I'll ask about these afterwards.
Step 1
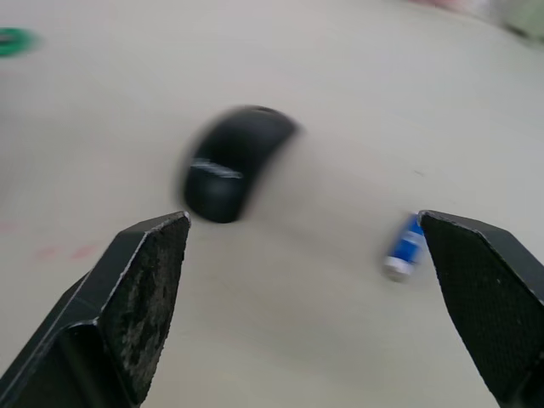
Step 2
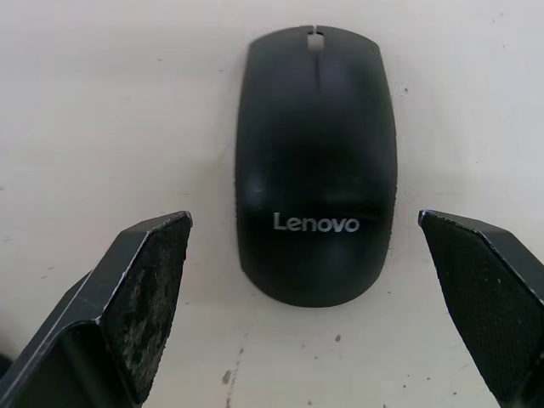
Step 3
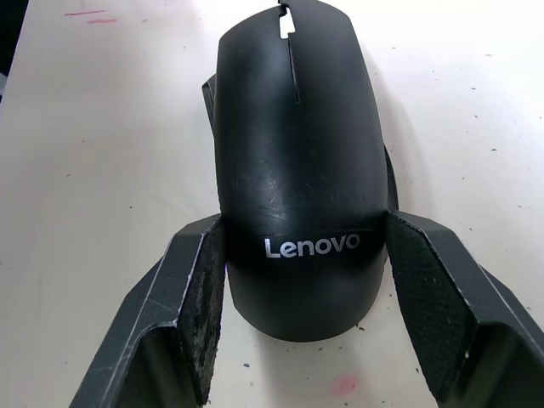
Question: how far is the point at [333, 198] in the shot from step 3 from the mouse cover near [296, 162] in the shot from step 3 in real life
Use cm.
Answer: 1.4

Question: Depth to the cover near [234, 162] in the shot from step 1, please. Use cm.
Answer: 21.9

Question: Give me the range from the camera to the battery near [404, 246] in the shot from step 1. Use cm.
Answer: 20.2

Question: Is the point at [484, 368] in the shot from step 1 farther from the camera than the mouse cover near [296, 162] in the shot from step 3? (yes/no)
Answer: no

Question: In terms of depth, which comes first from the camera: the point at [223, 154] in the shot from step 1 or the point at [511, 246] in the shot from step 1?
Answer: point at [511, 246] in the shot from step 1

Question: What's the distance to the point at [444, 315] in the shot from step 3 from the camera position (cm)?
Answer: 6.2

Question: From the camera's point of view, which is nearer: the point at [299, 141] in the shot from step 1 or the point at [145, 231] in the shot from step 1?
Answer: point at [145, 231] in the shot from step 1

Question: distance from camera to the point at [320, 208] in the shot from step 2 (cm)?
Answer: 10.4

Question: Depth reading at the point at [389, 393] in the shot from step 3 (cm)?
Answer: 9.3

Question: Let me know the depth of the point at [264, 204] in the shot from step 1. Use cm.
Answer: 23.1

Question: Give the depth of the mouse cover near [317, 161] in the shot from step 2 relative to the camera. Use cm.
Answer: 10.7

